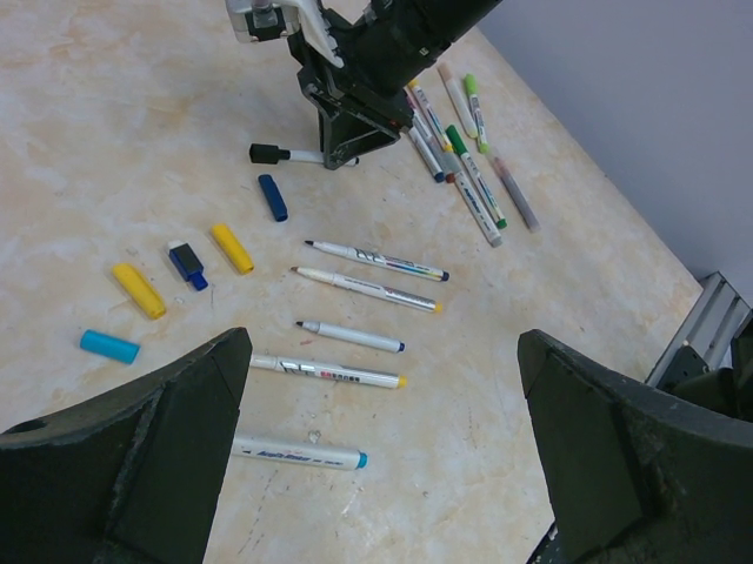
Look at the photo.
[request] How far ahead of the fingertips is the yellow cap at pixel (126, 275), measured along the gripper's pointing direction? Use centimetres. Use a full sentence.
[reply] Ignoring sideways offset, the yellow cap at pixel (126, 275) is ahead of the fingertips along the gripper's axis by 10.9 centimeters.
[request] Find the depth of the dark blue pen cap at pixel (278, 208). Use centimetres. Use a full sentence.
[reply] The camera is separated from the dark blue pen cap at pixel (278, 208) by 37.3 centimeters.
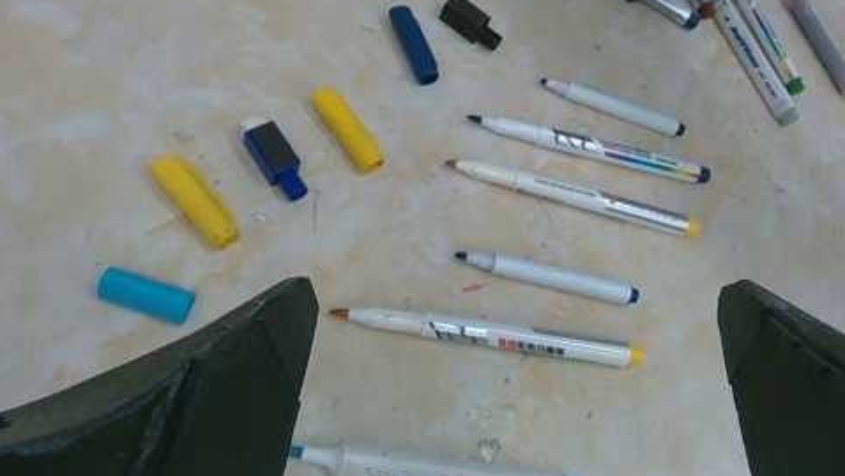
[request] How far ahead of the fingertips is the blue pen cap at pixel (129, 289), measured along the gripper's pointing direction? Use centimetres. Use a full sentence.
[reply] Ignoring sideways offset, the blue pen cap at pixel (129, 289) is ahead of the fingertips along the gripper's axis by 5.1 centimeters.
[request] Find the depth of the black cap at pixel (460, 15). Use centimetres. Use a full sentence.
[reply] The camera is separated from the black cap at pixel (460, 15) by 35.5 centimeters.
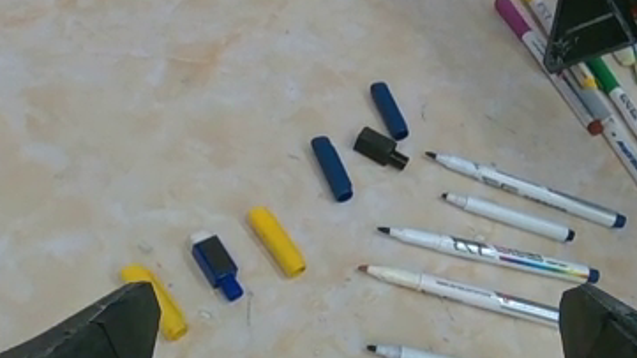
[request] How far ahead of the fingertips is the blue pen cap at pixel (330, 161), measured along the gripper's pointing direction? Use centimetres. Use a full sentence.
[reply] Ignoring sideways offset, the blue pen cap at pixel (330, 161) is ahead of the fingertips along the gripper's axis by 20.1 centimeters.
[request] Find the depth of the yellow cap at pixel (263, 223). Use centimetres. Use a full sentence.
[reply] The camera is separated from the yellow cap at pixel (263, 223) by 36.5 centimeters.
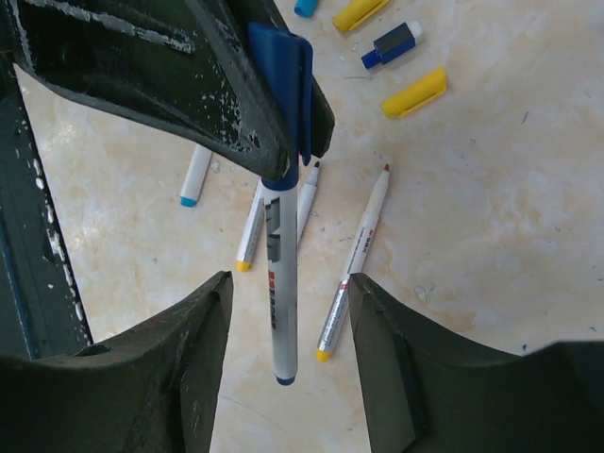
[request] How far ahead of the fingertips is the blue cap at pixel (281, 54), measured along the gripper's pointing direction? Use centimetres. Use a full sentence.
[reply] Ignoring sideways offset, the blue cap at pixel (281, 54) is ahead of the fingertips along the gripper's axis by 0.6 centimeters.
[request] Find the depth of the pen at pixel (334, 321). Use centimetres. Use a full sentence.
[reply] The camera is separated from the pen at pixel (334, 321) by 23.6 centimeters.
